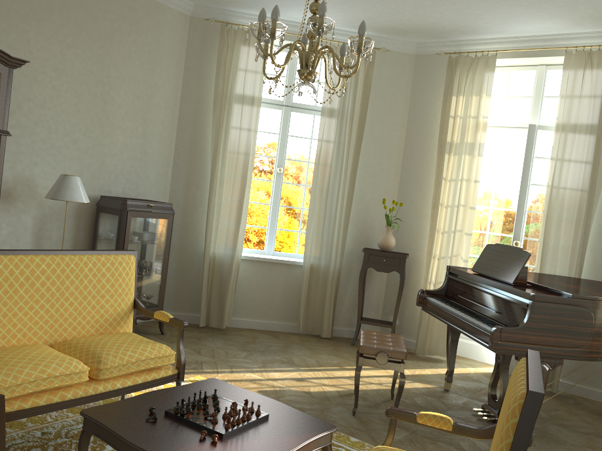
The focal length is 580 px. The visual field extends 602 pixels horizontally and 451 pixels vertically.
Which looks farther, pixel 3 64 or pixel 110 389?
pixel 3 64

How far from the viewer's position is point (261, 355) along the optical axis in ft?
19.0

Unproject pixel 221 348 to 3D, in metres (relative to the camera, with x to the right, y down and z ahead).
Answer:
(-0.81, 1.24, 5.87)

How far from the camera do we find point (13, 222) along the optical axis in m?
5.26

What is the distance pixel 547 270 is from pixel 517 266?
5.23 ft

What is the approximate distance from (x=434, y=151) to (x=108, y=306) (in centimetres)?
430

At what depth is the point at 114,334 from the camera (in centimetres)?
375

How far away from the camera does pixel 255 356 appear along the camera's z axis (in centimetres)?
574

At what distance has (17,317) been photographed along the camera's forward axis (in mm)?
3378

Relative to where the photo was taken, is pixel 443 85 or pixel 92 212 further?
pixel 443 85

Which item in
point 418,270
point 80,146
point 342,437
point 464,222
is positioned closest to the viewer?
point 342,437

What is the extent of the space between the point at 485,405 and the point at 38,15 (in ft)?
17.0

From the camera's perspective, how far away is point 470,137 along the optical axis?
6340 mm

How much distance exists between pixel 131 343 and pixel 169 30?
13.1 feet

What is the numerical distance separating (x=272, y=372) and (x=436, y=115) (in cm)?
354

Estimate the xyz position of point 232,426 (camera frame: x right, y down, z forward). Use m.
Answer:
(-0.31, 0.93, 2.69)

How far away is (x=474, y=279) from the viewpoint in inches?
190

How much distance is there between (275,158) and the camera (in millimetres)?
7122

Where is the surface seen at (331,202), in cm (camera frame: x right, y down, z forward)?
(35, -27, 675)

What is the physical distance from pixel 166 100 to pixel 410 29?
2.80 metres

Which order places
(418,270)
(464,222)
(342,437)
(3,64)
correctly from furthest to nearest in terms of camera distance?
(418,270) → (464,222) → (3,64) → (342,437)

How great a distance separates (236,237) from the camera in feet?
21.4

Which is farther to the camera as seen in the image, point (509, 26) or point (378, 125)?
point (378, 125)
